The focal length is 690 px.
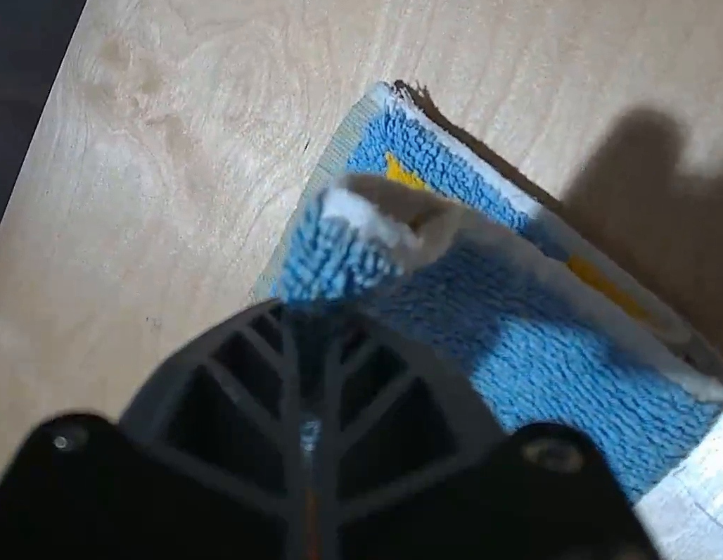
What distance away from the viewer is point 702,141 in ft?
0.60

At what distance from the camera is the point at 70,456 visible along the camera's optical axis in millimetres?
79

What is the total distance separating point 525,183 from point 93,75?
0.937ft

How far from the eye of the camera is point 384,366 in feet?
0.35

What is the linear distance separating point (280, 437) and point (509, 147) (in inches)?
6.19

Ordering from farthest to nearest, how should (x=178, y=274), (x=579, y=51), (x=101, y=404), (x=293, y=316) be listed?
(x=101, y=404) > (x=178, y=274) > (x=579, y=51) > (x=293, y=316)

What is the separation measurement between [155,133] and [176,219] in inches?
2.02

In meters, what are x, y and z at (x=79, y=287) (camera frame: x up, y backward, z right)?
(-0.009, -0.388, -0.160)

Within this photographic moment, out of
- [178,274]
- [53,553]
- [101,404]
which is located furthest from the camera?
[101,404]

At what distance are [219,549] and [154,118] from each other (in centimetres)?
31.1

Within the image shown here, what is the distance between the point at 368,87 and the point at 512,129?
0.208 ft

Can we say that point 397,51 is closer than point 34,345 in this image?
Yes

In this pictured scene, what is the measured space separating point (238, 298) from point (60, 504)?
9.13 inches

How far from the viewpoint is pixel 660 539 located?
194 millimetres

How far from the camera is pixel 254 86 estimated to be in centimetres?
29.6

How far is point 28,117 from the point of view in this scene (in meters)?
0.97

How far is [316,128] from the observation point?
27.4 centimetres

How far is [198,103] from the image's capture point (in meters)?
0.32

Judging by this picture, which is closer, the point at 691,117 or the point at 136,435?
the point at 136,435

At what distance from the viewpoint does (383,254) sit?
0.403 ft

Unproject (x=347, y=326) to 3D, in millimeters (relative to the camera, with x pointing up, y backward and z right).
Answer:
(-8, -118, -2)

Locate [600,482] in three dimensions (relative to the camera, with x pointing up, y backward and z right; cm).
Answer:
(-2.2, -7.8, 2.6)

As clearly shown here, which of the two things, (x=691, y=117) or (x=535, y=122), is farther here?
(x=535, y=122)
